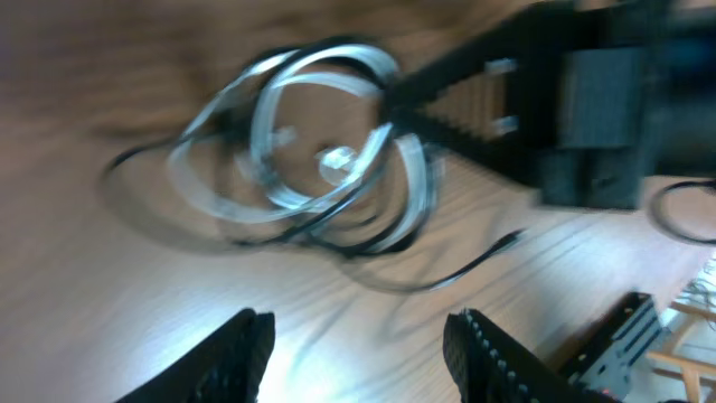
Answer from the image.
Seen from the camera, the surface at (310, 353) lies at a depth of 0.29 metres.
The camera sees the surface at (500, 204) at a depth of 0.39 metres.
The estimated distance from the surface at (439, 130) to the surface at (365, 289) is 0.19 metres.
Relative to the camera, the surface at (52, 143) sits at a depth of 0.22 metres.
The surface at (86, 106) sits 0.23 metres from the camera.
